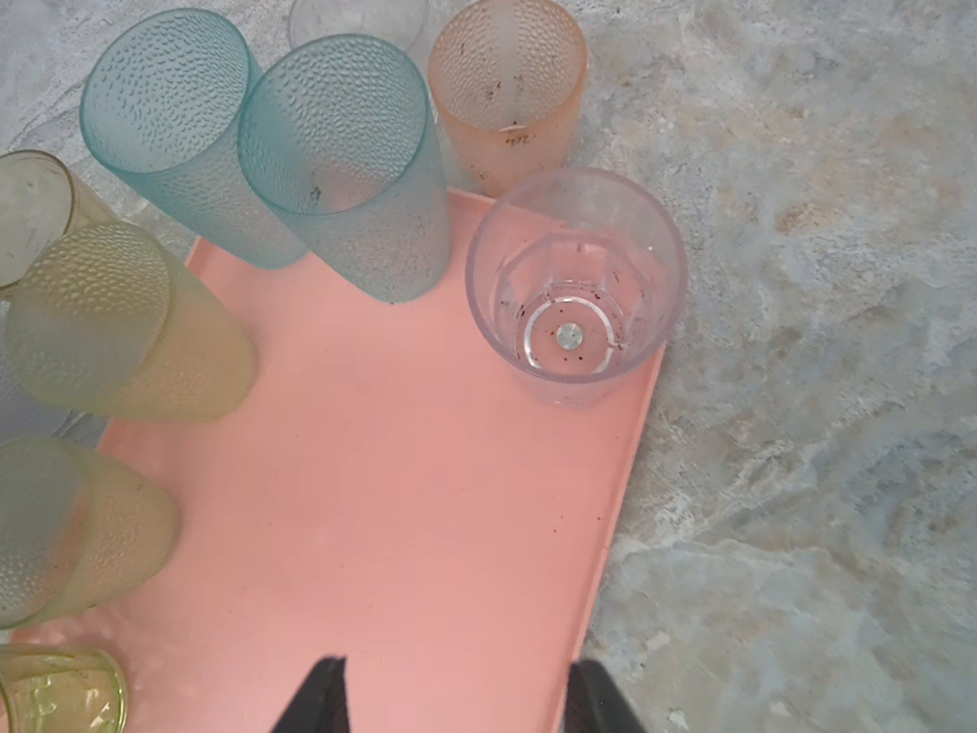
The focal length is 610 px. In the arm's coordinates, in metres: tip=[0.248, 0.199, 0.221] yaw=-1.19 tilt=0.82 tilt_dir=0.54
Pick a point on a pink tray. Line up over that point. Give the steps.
Pink tray: at (403, 507)
Where the gripper would land: (523, 613)
Offset right in the image ~ -0.059 m
Offset up in the image ~ 0.046 m
Image right, in the arm's axes = (cos(yaw), sin(yaw)) = (cos(-1.19), sin(-1.19)) = (0.372, -0.928)
Image up, in the arm's axes = (-sin(yaw), cos(yaw)) = (0.928, 0.372)
Move = offset right * image right + offset up * image up = -0.059 * (0.372, -0.928) + 0.046 * (0.928, 0.372) = (0.021, 0.072) m
Goal = tip + move = (0.248, 0.199) + (0.021, 0.072) = (0.269, 0.271) m
Length of the move = sqrt(0.021**2 + 0.072**2) = 0.075 m
Already lined up (within 0.02 m)? 0.075 >= 0.02, so no
